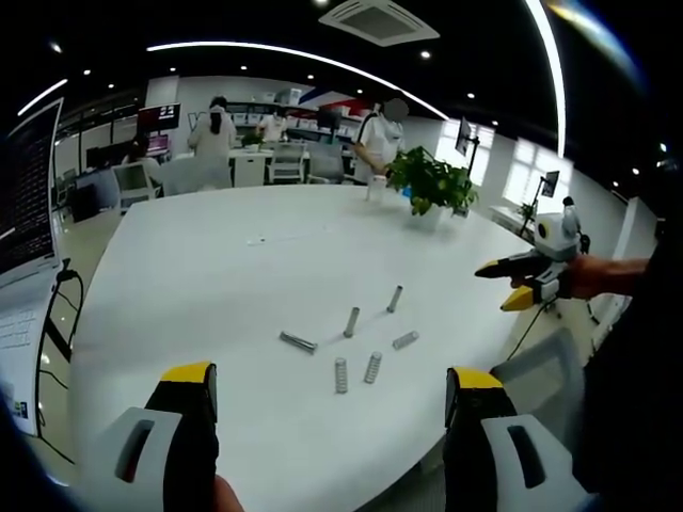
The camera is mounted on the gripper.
(1) 80 cm: is the spot at pixel (408, 313) farther than that from the camera? Return JSON.
Solution: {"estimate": false}
(2) For this image, determine the depth of the spot at pixel (231, 129). Answer in centimetres. Return JSON.
Solution: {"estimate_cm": 199.3}
(3) Need depth of the spot at pixel (221, 361) from the camera. Answer in centimetres. Return JSON.
Solution: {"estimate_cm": 26.9}
